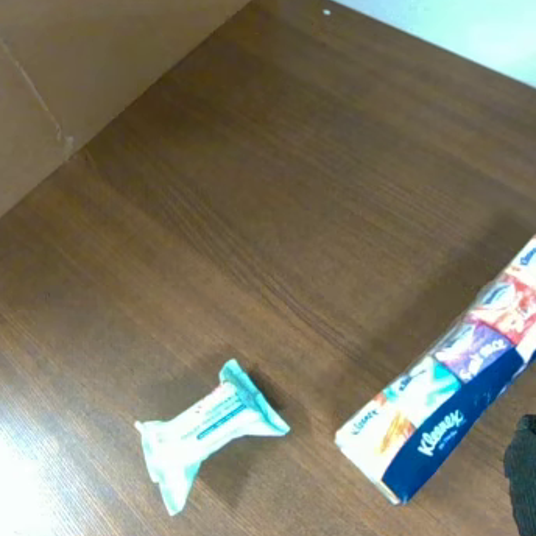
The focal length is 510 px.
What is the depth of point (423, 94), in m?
0.63
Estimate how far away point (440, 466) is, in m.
0.40
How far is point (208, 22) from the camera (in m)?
0.71
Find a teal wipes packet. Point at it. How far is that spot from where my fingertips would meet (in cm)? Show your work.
Where the fingertips would meet: pixel (257, 446), depth ≈ 9.5 cm
Teal wipes packet: pixel (212, 432), depth ≈ 43.1 cm
Ahead = object depth − fingertip depth = 43.1 − 9.5 = 33.6 cm
Right of the fingertips ≈ -4.2 cm
Down from the fingertips ≈ 10.7 cm
Straight-line distance = √(ahead² + right² + down²) = √(33.6² + (-4.2)² + 10.7²) = 35.5 cm
